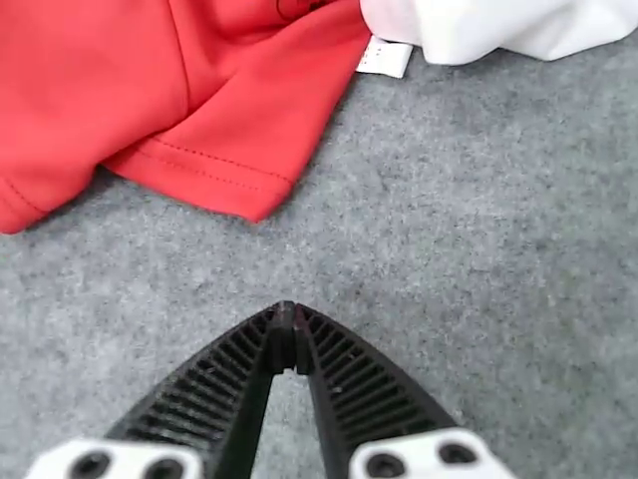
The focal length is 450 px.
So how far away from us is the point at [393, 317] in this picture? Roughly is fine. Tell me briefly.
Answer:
Close to 14 cm.
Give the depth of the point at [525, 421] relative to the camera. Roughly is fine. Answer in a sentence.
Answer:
It's 13 cm away.
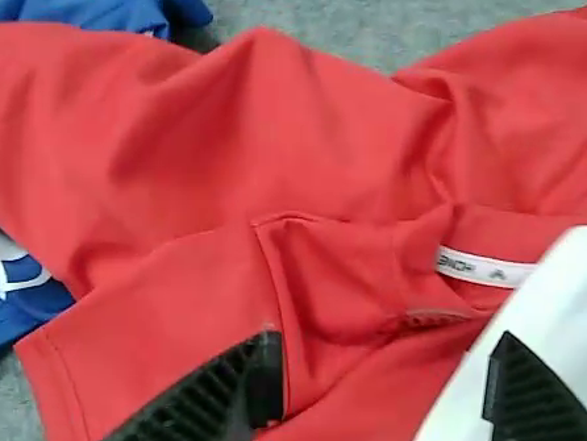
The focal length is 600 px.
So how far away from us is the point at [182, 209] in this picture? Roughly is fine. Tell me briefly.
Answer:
Close to 23 cm.
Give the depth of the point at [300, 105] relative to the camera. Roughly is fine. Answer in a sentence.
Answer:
It's 24 cm away.
